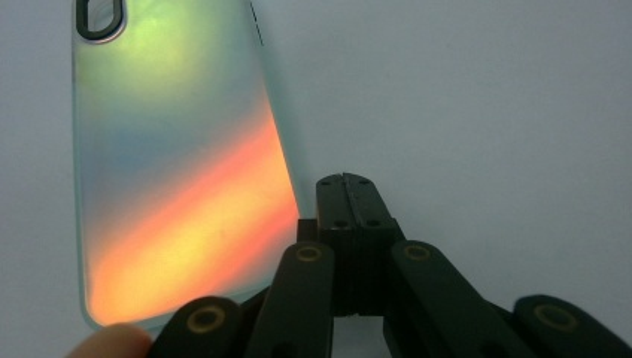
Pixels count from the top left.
How far off is the spot at x=555, y=55 from whoever took this picture? No need to be exact.
Answer: 0.13 metres
i need the depth for the spot at x=616, y=46
No need to be exact.
Answer: 0.13 metres
What depth does the camera see the spot at x=111, y=55 at? No need to be exact.
Answer: 0.14 metres
What's the depth to the spot at x=175, y=263? No need to be exact.
Answer: 0.11 metres
What's the distance to the spot at x=430, y=199 from the camera position? No need to be exact.
Answer: 0.12 metres
Would you say the spot at x=577, y=88 sits under 0.2 metres away from the camera? Write 1 for yes and 0 for no.
Answer: 1
Determine whether the spot at x=531, y=214 is located at a distance greater than 0.05 metres from the camera. Write 1 for yes and 0 for no.
Answer: 1
